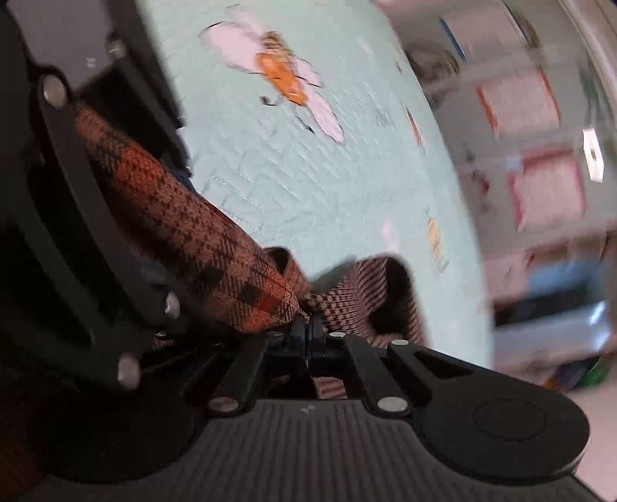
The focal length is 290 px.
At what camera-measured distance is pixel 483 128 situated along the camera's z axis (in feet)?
5.544

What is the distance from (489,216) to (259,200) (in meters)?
2.165

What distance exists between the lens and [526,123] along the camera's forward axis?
1485 mm

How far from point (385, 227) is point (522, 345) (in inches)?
109.89

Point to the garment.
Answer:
(216,247)

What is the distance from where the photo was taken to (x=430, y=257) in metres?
0.585

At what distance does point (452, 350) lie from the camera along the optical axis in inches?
24.44

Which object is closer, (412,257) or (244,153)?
(244,153)

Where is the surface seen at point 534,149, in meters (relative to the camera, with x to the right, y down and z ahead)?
(1.617, -0.757, 1.512)

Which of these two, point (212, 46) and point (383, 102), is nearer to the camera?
point (212, 46)

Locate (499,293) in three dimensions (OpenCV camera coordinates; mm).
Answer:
(1532, 315, 1954)

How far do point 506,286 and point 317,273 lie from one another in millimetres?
2281

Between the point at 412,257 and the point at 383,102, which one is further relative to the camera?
the point at 383,102

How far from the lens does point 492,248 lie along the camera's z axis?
191.1 centimetres

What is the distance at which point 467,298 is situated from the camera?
0.853 meters

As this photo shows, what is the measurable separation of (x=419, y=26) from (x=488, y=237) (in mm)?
1760

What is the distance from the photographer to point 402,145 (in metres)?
0.619

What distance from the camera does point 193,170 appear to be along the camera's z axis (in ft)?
0.594

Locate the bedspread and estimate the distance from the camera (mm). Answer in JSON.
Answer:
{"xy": [328, 174], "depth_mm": 323}
